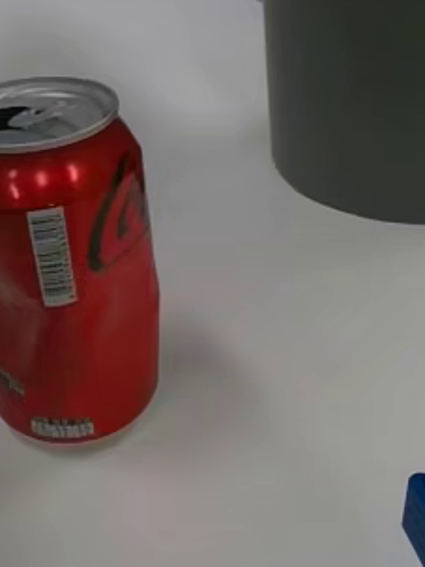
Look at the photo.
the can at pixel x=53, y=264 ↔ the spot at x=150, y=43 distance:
20.2 inches
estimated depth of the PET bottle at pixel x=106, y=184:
PET bottle not visible
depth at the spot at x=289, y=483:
10.8 inches
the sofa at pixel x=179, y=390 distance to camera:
not found
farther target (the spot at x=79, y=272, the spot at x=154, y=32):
the spot at x=154, y=32
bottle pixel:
not in frame
